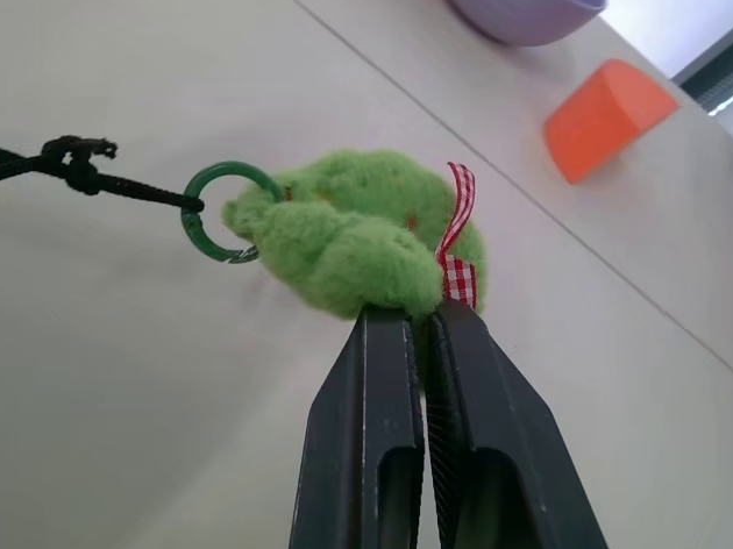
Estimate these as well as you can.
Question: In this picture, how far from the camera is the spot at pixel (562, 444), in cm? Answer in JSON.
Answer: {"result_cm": 6.2}

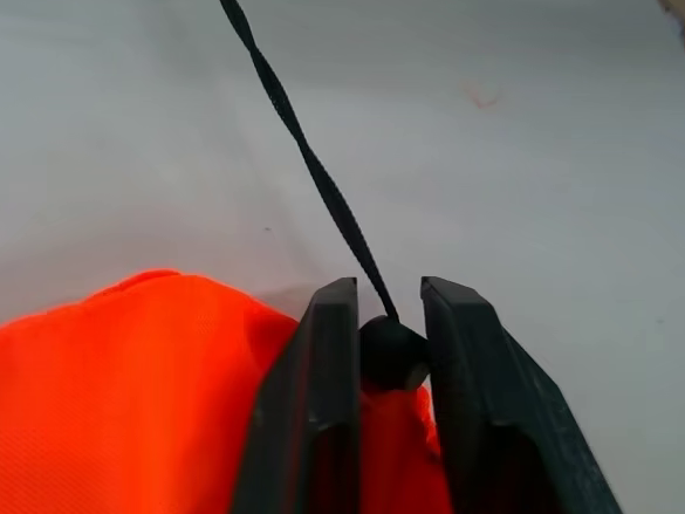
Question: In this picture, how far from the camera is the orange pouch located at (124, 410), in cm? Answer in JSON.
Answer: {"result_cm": 8.0}

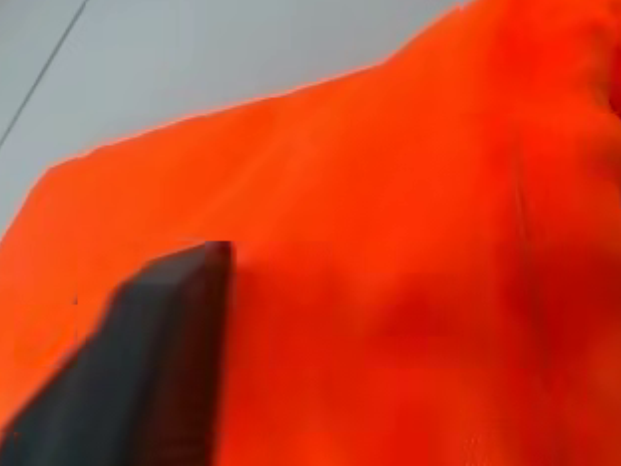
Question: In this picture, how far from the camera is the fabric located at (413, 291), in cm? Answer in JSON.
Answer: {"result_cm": 9.1}

